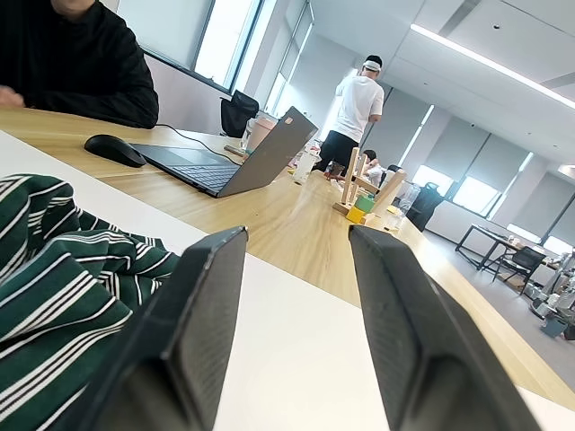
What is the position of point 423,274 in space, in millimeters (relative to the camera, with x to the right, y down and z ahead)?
(32, 11, 67)

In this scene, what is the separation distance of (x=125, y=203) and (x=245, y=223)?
205 millimetres

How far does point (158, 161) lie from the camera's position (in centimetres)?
57.8

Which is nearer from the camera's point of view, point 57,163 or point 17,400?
point 17,400

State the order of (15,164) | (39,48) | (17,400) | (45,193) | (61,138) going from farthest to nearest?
(39,48), (61,138), (15,164), (45,193), (17,400)

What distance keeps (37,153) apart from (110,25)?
63.8 centimetres

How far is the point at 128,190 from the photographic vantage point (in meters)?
0.423

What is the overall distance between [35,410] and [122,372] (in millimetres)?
147

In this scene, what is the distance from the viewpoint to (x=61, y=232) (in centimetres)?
21.8

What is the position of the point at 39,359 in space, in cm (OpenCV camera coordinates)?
(-13.6, 7.1, 14.6)

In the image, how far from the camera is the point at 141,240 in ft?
0.834

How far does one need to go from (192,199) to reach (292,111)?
298 mm

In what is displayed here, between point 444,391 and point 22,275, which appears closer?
point 444,391

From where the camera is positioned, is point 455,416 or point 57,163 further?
point 57,163

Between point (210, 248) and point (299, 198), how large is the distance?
34.44 inches

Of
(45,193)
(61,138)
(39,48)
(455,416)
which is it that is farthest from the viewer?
(39,48)

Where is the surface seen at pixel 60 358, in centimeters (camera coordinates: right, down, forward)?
(-12.8, 7.3, 15.1)

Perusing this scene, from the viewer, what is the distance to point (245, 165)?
0.581 m

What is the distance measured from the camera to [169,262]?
0.249 metres

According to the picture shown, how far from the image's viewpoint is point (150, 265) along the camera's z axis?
0.235 m

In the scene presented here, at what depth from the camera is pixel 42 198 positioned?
7.75 inches

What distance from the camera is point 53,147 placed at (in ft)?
1.459

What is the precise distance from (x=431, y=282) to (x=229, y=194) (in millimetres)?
591
